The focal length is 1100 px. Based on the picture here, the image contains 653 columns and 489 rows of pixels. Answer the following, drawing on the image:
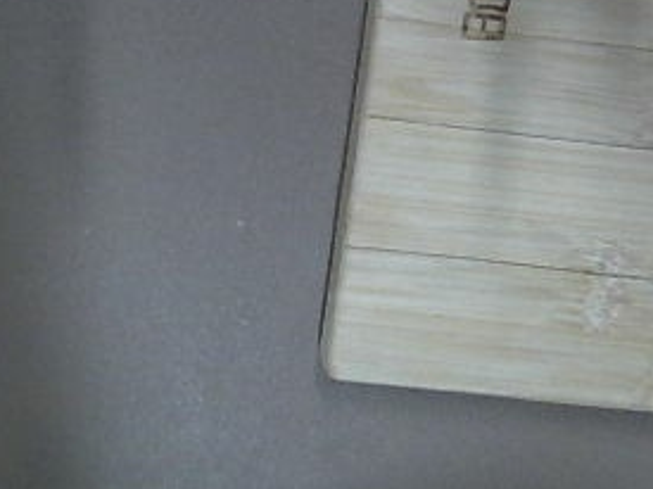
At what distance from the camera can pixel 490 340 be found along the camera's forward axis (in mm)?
270

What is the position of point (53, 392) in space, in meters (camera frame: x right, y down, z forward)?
(-0.070, 0.038, 0.278)

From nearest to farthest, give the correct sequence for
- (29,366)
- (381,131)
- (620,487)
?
1. (381,131)
2. (29,366)
3. (620,487)

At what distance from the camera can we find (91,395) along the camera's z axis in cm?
28.0

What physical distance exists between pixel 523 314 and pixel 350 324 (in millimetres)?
42

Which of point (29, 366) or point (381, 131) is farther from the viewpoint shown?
point (29, 366)

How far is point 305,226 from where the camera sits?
10.80 inches

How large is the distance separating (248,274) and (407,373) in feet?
0.151

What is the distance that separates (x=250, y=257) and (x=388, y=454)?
0.065m

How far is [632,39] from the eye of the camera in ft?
0.834

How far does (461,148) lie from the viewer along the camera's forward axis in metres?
0.257

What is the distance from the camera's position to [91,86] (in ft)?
0.851

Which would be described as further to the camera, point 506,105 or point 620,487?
point 620,487

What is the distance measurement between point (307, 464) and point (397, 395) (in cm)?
3.0

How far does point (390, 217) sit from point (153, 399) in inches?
3.10

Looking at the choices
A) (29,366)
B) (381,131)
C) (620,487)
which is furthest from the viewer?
(620,487)

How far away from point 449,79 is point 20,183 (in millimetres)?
106

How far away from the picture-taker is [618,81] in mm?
256

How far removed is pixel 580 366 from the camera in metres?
0.274

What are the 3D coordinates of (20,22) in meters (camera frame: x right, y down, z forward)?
(-0.073, -0.053, 0.254)

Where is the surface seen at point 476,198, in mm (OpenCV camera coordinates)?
(35, -11, 260)

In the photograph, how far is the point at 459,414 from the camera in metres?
0.292
